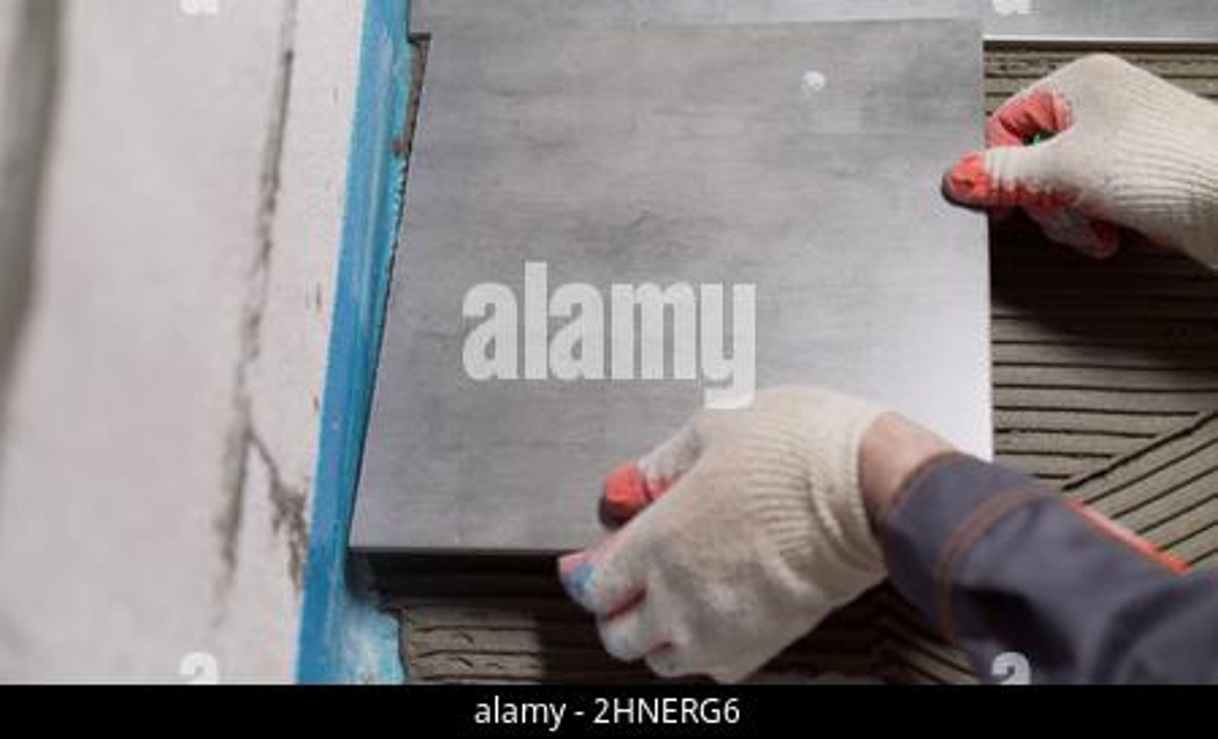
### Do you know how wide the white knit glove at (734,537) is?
approx. 10.9 centimeters

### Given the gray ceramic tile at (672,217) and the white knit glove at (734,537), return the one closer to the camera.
the white knit glove

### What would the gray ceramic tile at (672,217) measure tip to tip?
approx. 35.2 centimeters

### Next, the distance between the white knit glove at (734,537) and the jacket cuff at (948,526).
approx. 11.7 centimeters

